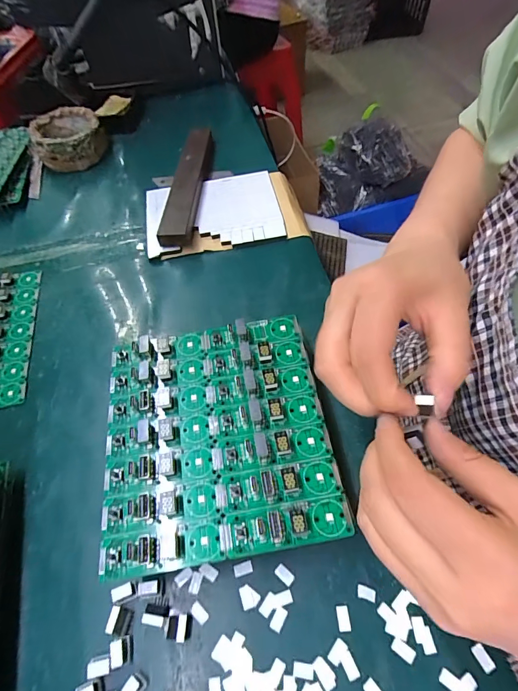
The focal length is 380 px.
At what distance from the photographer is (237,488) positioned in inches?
8.66

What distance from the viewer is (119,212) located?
42.4 centimetres

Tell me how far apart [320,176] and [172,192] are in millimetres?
798

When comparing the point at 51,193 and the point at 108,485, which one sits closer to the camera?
the point at 108,485

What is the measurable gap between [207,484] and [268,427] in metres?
0.05

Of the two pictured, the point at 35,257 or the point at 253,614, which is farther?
the point at 35,257

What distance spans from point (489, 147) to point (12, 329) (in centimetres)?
39.0

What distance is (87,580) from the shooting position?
0.24 meters

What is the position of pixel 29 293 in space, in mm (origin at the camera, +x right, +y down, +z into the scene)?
(-221, -50, 366)

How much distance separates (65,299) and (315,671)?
347 millimetres

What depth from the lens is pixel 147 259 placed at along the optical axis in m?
0.38

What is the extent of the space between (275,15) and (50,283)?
4.090ft

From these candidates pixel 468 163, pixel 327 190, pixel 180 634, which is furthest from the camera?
pixel 327 190

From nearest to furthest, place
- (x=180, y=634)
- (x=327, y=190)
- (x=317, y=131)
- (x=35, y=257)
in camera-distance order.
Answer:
(x=180, y=634)
(x=35, y=257)
(x=327, y=190)
(x=317, y=131)

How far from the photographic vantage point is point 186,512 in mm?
215

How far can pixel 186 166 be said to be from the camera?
443 millimetres

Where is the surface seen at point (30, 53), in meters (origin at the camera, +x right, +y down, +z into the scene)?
(-0.348, -0.445, 0.576)

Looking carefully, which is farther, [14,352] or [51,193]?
[51,193]

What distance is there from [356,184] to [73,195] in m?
0.91

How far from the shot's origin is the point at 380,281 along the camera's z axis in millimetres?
180

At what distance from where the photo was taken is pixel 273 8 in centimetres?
112.6

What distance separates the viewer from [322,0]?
211.8cm

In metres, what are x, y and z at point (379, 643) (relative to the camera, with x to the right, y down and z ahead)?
(0.066, 0.164, 0.208)
